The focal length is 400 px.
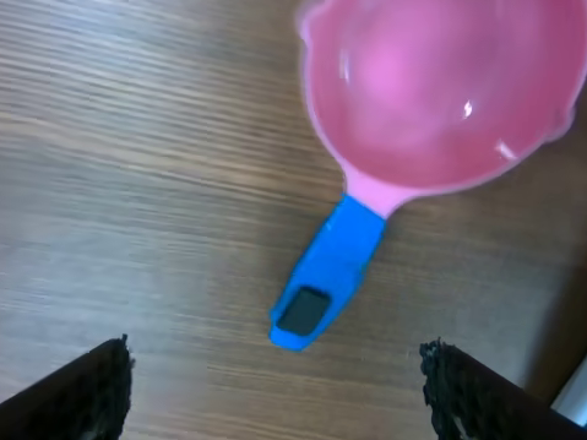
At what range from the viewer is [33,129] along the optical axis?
0.152 metres

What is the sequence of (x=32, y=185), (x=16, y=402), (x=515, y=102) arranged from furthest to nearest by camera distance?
(x=32, y=185), (x=515, y=102), (x=16, y=402)

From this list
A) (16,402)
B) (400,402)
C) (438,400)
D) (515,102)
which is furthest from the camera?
(400,402)

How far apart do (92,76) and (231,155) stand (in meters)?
0.058

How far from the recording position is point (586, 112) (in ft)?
0.472

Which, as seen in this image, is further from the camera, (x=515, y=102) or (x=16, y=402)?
(x=515, y=102)

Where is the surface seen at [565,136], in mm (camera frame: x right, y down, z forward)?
(100, -31, 147)

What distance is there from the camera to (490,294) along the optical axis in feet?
0.562

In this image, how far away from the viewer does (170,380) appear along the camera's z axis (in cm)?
19.4

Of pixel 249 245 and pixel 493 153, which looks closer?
pixel 493 153

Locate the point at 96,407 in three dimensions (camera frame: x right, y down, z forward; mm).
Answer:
(-40, 38, 79)

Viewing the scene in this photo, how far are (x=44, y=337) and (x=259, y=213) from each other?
0.124 meters

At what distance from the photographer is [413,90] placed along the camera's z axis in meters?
0.141

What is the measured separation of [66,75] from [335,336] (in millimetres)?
153

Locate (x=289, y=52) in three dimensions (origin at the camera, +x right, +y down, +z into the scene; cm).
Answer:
(-0.1, -5.9, 14.0)

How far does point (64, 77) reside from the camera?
14.5cm

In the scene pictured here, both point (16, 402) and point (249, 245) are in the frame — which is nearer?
point (16, 402)

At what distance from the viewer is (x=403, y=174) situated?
0.141 meters

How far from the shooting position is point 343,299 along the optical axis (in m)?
0.157

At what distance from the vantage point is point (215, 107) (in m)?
0.147

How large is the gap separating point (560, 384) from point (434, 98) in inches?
5.89

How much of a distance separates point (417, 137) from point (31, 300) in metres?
0.183

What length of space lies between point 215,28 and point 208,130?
0.035m
